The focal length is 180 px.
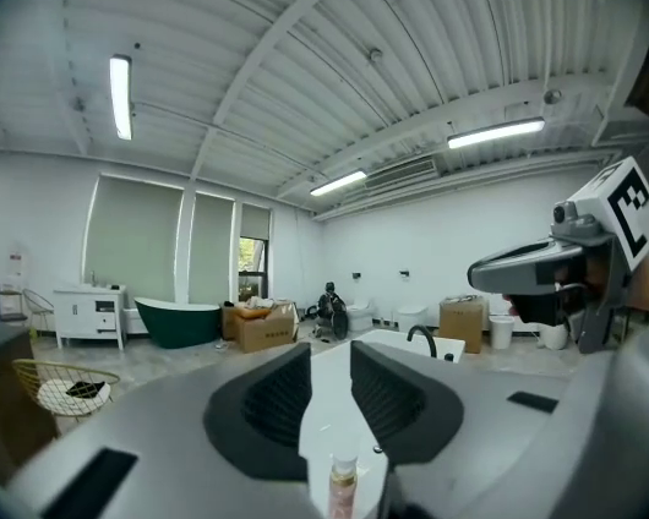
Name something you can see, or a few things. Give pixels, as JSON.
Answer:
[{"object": "bottle", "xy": [342, 495]}]

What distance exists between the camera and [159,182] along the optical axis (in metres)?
2.35

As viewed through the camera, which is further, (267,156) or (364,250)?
(364,250)

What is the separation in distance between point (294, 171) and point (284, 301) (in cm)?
221.6

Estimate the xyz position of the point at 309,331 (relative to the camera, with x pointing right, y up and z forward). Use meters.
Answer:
(-0.285, -1.333, 3.304)

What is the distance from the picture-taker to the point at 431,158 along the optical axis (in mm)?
2265

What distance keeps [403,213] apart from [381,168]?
1106mm

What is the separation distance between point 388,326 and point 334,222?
8.962 feet

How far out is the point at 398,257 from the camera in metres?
3.41

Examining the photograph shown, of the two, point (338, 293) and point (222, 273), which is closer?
point (222, 273)

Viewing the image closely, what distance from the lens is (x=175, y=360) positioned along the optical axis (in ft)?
5.59

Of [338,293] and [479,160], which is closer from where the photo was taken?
[479,160]

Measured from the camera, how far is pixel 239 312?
7.842ft

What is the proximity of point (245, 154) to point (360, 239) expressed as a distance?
2.80m

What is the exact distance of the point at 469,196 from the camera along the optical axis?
2.54 m

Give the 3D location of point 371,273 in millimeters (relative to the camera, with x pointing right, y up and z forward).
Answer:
(989, -299, 3799)

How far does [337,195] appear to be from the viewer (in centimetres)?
393.1

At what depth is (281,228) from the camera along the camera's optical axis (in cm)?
404.3
